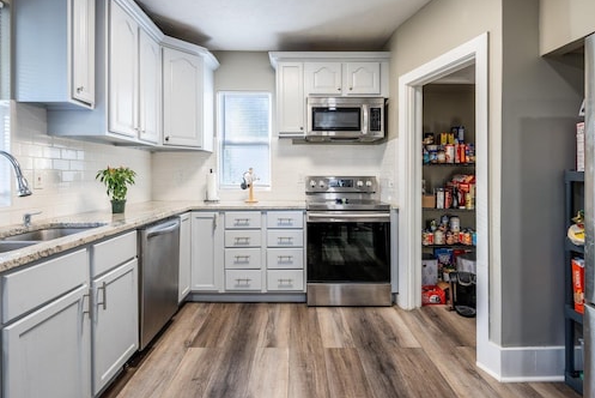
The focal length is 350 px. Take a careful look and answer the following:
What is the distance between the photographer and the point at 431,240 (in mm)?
3400

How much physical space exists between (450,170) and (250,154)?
2066mm

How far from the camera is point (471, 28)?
2238 millimetres

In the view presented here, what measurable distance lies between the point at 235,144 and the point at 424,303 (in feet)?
8.05

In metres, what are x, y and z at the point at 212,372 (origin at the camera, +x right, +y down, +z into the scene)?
(-0.50, 1.00, 2.05)

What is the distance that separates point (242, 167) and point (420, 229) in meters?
1.92

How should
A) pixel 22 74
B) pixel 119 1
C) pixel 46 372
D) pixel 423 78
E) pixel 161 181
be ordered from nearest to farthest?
pixel 46 372 < pixel 22 74 < pixel 119 1 < pixel 423 78 < pixel 161 181

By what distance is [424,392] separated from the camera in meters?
1.89

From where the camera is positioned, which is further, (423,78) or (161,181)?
(161,181)

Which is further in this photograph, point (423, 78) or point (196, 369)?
point (423, 78)

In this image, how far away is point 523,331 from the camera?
81.3 inches

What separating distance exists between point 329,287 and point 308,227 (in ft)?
1.84

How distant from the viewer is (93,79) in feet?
6.96

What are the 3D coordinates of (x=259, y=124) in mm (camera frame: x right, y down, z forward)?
(-420, -812, 3821)

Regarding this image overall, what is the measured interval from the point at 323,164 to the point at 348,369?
217 centimetres

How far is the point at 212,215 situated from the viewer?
316 centimetres

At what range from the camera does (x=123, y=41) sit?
238 centimetres

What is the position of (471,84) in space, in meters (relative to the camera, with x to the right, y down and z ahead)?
(1.70, -1.12, 3.52)

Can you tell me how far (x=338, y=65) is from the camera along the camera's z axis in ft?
11.3

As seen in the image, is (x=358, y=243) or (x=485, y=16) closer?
(x=485, y=16)

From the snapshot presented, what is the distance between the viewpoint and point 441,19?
8.39 feet

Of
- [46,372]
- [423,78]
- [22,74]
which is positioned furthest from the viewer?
[423,78]

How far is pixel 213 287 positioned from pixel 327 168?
5.46 ft
